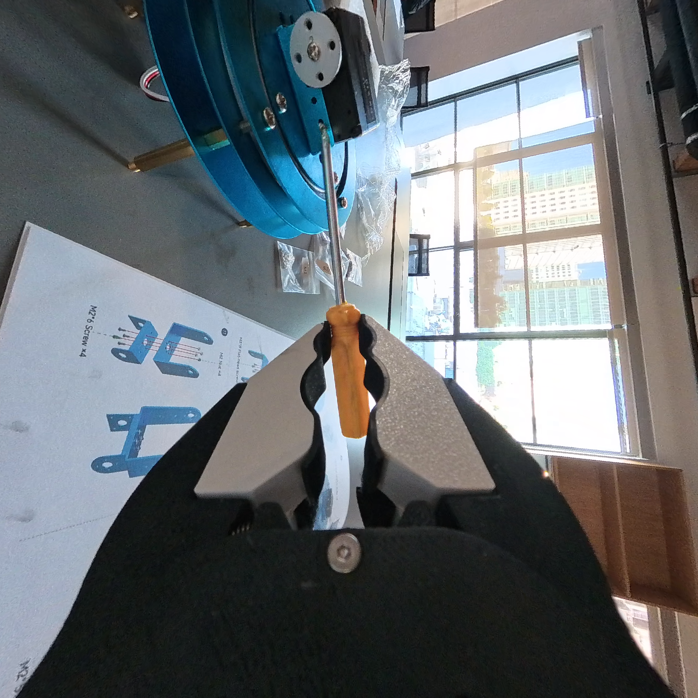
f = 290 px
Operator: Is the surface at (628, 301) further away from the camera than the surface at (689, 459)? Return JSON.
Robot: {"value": true}
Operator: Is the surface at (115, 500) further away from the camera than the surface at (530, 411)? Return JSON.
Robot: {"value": false}
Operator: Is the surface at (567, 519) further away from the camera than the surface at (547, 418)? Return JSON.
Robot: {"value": false}
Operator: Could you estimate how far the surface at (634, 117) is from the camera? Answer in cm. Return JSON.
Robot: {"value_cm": 308}
